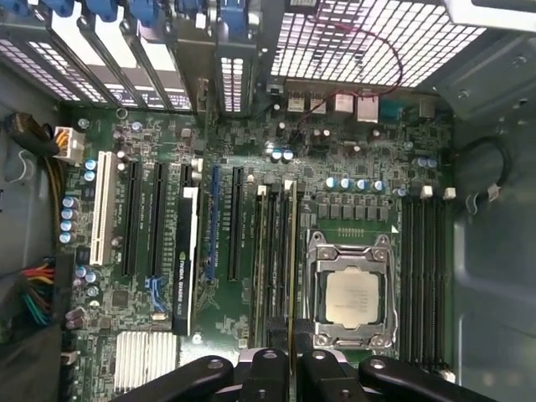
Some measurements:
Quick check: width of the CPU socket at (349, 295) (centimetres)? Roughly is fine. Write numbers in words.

seven centimetres

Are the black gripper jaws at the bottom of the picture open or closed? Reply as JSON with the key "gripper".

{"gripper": "closed"}

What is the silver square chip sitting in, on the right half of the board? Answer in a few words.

A metal-framed CPU socket

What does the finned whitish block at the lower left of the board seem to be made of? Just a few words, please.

Metal, probably aluminium

